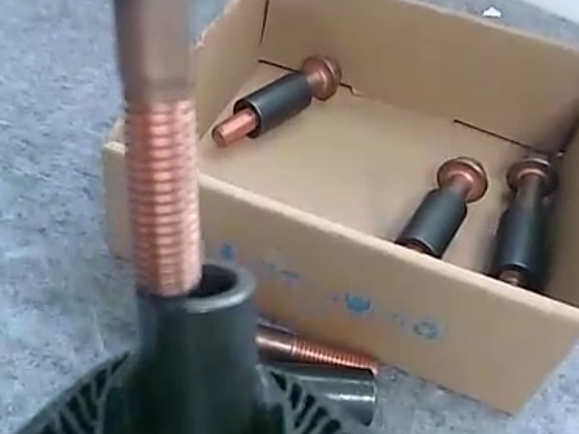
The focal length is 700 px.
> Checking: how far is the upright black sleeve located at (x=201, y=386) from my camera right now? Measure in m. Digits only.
0.101
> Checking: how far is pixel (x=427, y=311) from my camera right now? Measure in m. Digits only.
0.216
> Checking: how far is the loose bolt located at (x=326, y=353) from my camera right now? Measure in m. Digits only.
0.230
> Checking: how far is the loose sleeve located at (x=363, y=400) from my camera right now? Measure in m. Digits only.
0.218
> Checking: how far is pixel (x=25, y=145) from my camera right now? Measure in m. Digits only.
0.288
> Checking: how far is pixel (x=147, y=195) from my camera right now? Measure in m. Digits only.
0.091
